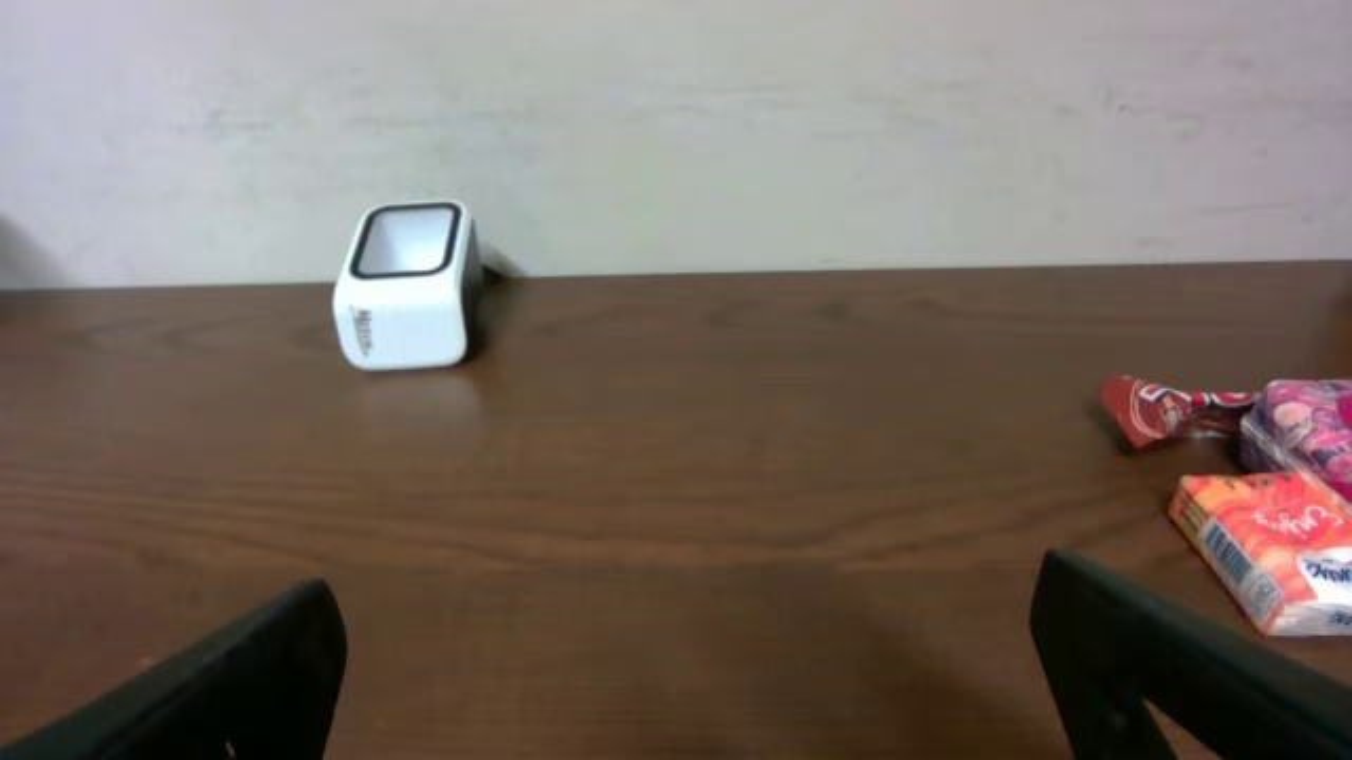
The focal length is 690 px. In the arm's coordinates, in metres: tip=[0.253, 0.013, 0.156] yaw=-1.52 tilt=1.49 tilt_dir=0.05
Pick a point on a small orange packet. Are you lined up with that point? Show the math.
Small orange packet: pixel (1264, 520)
Spot straight below the gripper: below the picture
Error right in the picture ~ 0.249 m
Error up in the picture ~ 0.160 m
Picture right, in the arm's axes = (cos(yaw), sin(yaw)) = (cos(-1.52), sin(-1.52)) = (0.051, -0.999)
Picture up, in the arm's axes = (-sin(yaw), cos(yaw)) = (0.999, 0.051)
Move = error right * picture right + error up * picture up = 0.249 * (0.051, -0.999) + 0.160 * (0.999, 0.051) = (0.173, -0.241) m
Target = tip + move = (0.253, 0.013) + (0.173, -0.241) = (0.426, -0.228) m
Distance to move = sqrt(0.173**2 + (-0.241)**2) = 0.297 m
Lined up (within 0.02 m)? 0.297 >= 0.02, so no
